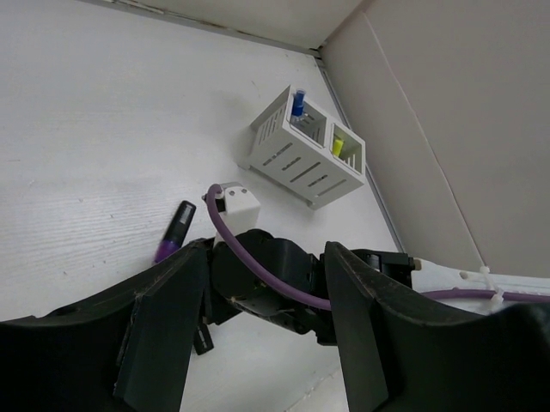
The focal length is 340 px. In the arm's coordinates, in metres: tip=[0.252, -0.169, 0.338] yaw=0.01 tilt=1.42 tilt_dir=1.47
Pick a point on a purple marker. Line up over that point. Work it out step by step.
Purple marker: pixel (176, 232)
Where the gripper would land: (104, 335)
Error right in the picture ≈ 0.060 m
Error up in the picture ≈ 0.140 m
Picture right, in the arm's axes = (cos(yaw), sin(yaw)) = (cos(0.01), sin(0.01)) = (1.000, 0.010)
Picture up, in the arm's axes = (-sin(yaw), cos(yaw)) = (-0.010, 1.000)
Move = error right × picture right + error up × picture up = 0.060 × (1.000, 0.010) + 0.140 × (-0.010, 1.000) = (0.059, 0.141) m
Goal = tip + move = (0.252, -0.169) + (0.059, 0.141) = (0.311, -0.028) m
Length of the move = √(0.059² + 0.141²) = 0.153 m
Lined up to begin with (within 0.02 m)? 0.153 ≥ 0.02, so no
